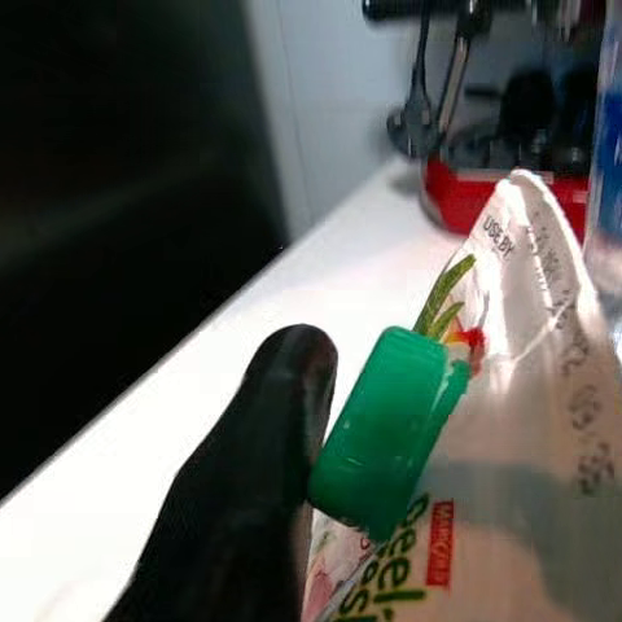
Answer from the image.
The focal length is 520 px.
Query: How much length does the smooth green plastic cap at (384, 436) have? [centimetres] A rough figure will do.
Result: roughly 3 cm
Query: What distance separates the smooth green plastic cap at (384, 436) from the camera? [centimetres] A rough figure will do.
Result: roughly 8 cm
